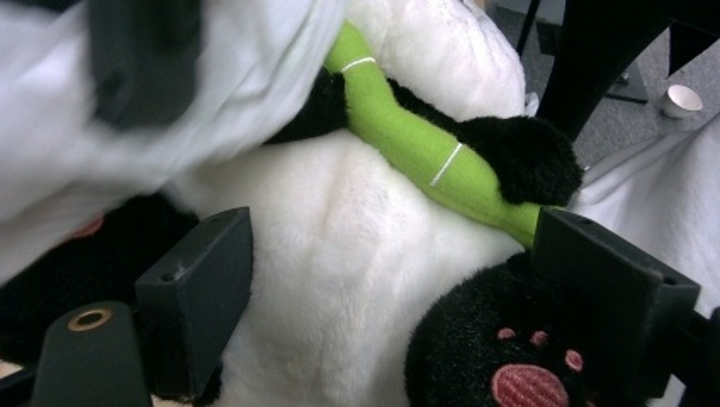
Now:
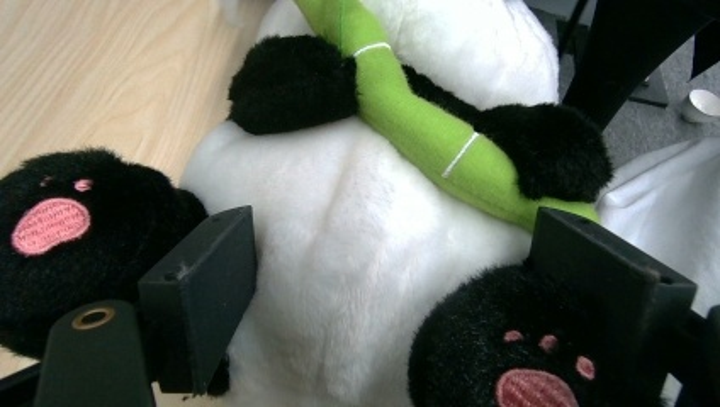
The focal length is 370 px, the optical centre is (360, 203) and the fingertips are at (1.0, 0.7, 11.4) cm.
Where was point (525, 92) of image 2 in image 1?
[498, 105]
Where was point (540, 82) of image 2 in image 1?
[511, 96]
